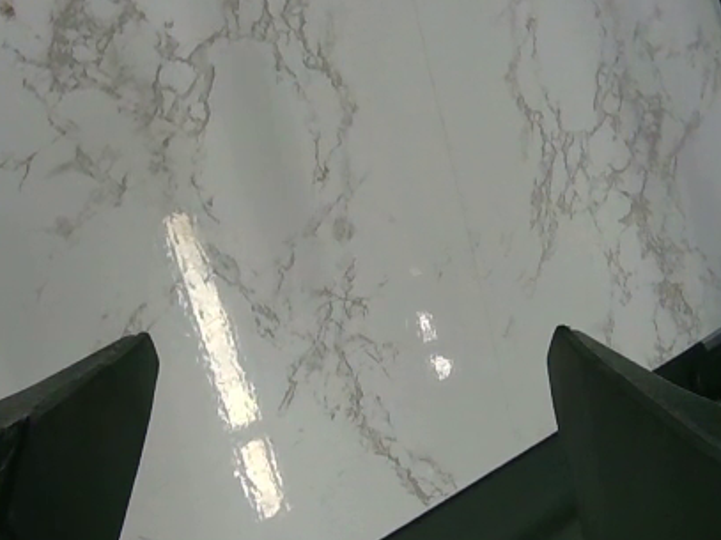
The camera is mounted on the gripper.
### Check which of point (25, 188) and point (317, 395) is farther from the camera.
A. point (317, 395)
B. point (25, 188)
A

### Can you tell me which is farther away, point (530, 401) or point (232, 445)?
A. point (232, 445)
B. point (530, 401)
B

### distance from camera to point (165, 55)?
A. 0.307 metres
B. 0.199 metres
A

### Compute the norm of the vector from point (165, 55) to point (317, 395).
A. 0.094 metres
B. 0.179 metres
B

### How far is it from point (144, 2) over to point (25, 188)?
A. 0.096 metres
B. 0.157 metres
C. 0.059 metres
A

